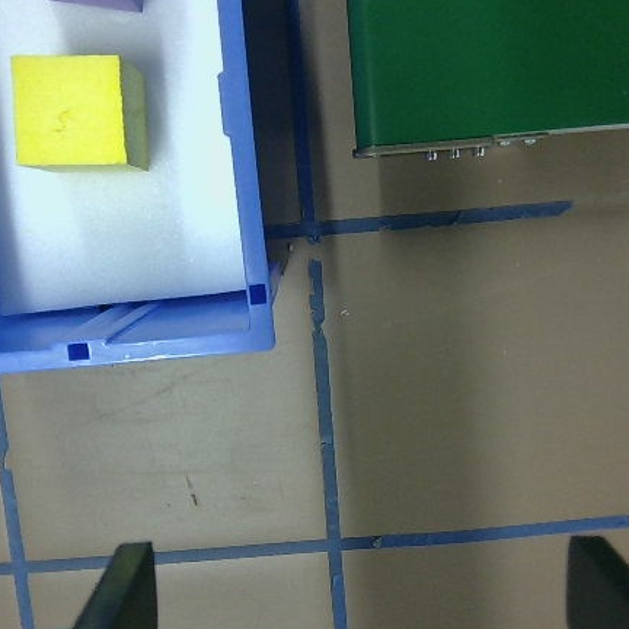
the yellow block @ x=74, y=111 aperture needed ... 77 mm
